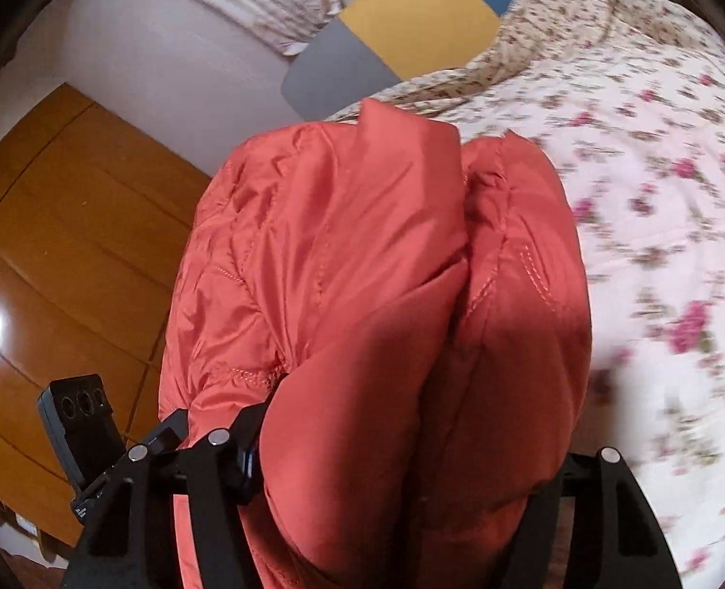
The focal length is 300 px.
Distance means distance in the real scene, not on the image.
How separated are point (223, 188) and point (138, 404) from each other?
4.805ft

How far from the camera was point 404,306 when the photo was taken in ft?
0.230

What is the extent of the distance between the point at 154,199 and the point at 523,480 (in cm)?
192.4

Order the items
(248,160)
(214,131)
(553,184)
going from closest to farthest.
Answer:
(553,184), (248,160), (214,131)

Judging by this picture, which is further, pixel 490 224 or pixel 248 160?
pixel 248 160

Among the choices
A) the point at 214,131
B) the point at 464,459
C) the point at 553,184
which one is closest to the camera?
the point at 464,459

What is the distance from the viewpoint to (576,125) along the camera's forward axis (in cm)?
18.3

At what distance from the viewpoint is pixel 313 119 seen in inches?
37.61

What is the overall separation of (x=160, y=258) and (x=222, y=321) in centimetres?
160.6

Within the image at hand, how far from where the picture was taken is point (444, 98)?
70.9 cm

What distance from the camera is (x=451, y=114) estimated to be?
1.678 feet

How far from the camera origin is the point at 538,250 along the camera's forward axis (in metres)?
0.074

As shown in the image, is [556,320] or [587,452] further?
[587,452]

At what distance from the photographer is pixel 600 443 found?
3.48 inches

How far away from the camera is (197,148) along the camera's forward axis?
149.1cm

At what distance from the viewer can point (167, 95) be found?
113.2cm

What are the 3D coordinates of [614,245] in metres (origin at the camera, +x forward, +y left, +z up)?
(0.127, -0.149, 0.032)

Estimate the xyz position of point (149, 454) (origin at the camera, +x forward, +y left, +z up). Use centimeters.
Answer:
(6.6, 6.9, -5.0)

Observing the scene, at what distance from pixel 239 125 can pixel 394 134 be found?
168.1 centimetres

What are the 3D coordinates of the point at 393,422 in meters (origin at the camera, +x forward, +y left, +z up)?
(0.063, -0.007, -0.029)

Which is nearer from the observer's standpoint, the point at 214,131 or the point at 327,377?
the point at 327,377

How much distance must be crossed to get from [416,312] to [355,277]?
2.4 cm

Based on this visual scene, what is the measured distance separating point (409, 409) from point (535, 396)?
31 mm
